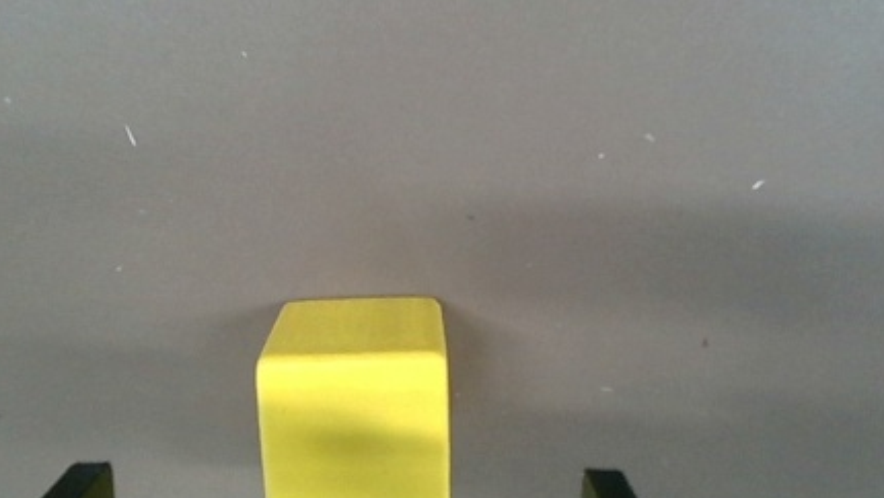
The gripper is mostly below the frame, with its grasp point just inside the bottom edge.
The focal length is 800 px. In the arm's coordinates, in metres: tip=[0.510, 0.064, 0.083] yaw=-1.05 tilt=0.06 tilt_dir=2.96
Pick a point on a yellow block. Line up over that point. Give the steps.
Yellow block: at (350, 369)
Where the gripper would land: (369, 406)
Error right in the image ≈ -0.004 m
Error up in the image ≈ 0.011 m
Image right, in the arm's axes = (cos(yaw), sin(yaw)) = (cos(-1.05), sin(-1.05)) = (0.498, -0.867)
Image up, in the arm's axes = (-sin(yaw), cos(yaw)) = (0.867, 0.498)
Move = error right * image right + error up * image up = -0.004 * (0.498, -0.867) + 0.011 * (0.867, 0.498) = (0.008, 0.009) m
Target = tip + move = (0.510, 0.064) + (0.008, 0.009) = (0.518, 0.073) m
Length of the move = sqrt(0.008^2 + 0.009^2) = 0.012 m
Lined up before moving (within 0.02 m)? 0.012 < 0.02, so yes
